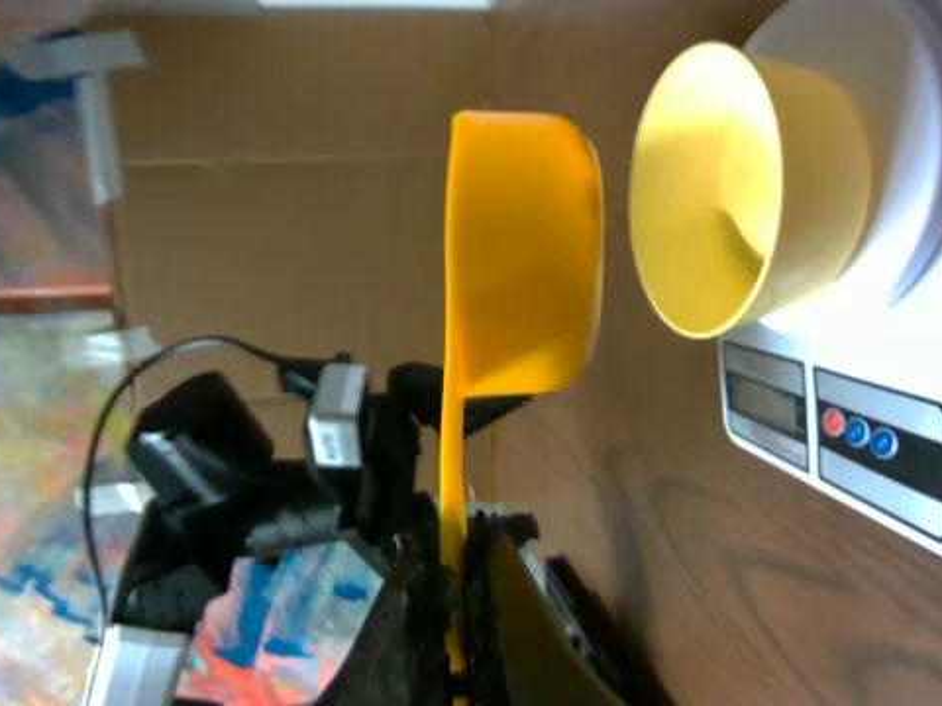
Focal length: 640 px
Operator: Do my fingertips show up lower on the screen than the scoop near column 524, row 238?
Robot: Yes.
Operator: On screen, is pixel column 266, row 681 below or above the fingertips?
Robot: Below.
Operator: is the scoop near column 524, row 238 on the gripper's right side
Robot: Yes.
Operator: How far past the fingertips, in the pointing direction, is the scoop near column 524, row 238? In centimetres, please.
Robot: 3.1
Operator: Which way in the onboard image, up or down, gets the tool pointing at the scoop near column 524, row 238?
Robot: up
